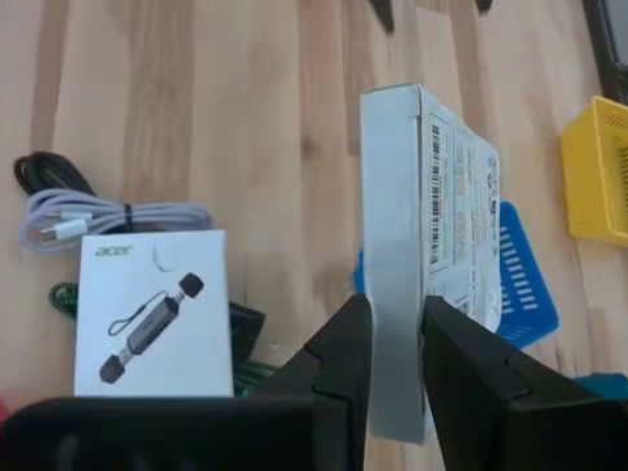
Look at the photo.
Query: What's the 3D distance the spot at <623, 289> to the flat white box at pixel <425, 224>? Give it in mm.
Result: 471 millimeters.
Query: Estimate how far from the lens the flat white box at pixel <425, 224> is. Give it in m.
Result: 0.099 meters.
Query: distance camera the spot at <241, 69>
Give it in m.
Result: 0.371 meters.
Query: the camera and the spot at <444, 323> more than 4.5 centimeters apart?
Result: Yes.
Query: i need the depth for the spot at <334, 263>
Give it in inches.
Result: 13.8 inches.
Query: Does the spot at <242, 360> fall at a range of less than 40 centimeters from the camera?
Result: Yes.
